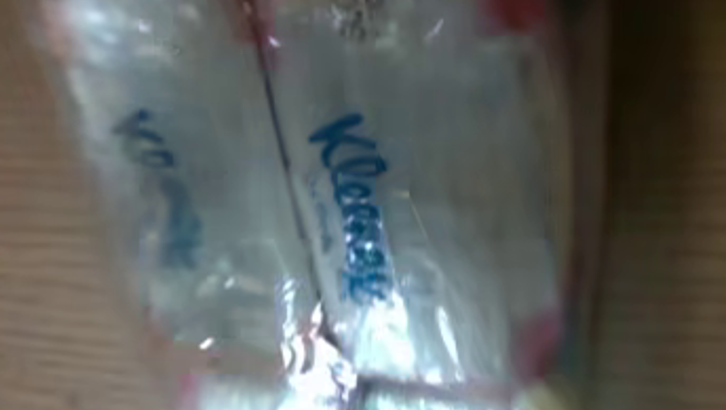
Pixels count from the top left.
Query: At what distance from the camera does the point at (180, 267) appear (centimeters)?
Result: Estimated at 9.5 centimeters.
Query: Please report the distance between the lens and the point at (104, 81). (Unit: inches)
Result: Maybe 3.4 inches.
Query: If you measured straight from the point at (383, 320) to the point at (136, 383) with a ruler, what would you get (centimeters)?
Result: roughly 12.6 centimeters
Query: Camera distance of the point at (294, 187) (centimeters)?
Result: The point at (294, 187) sits about 8.3 centimeters away.
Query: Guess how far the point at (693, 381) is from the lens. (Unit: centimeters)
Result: Looks like 15.0 centimeters.
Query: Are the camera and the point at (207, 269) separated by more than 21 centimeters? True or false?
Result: False.
